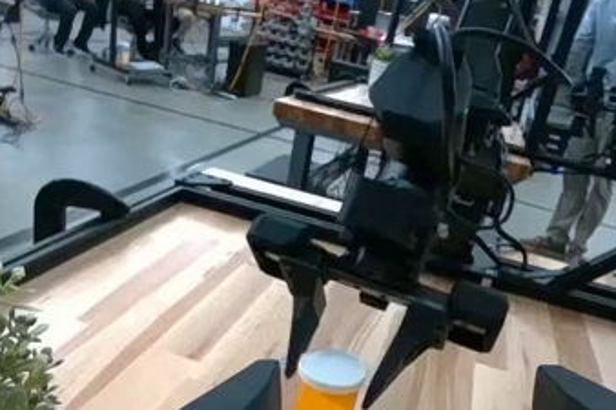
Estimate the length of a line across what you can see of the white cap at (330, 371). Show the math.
True size ~ 4.4 cm
Opposite edges: (299, 371), (365, 371)
Size in pixels = 365 - 299 = 66 px
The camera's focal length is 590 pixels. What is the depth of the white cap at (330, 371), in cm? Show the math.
Depth = focal length * true size / size in pixels = 590 * 4.4 / 66 = 39.3 cm
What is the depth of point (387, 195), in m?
0.359
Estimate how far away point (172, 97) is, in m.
5.252
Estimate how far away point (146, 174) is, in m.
3.402
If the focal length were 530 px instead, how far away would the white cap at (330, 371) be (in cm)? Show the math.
Depth = focal length * true size / size in pixels = 530 * 4.4 / 66 = 35.3 cm
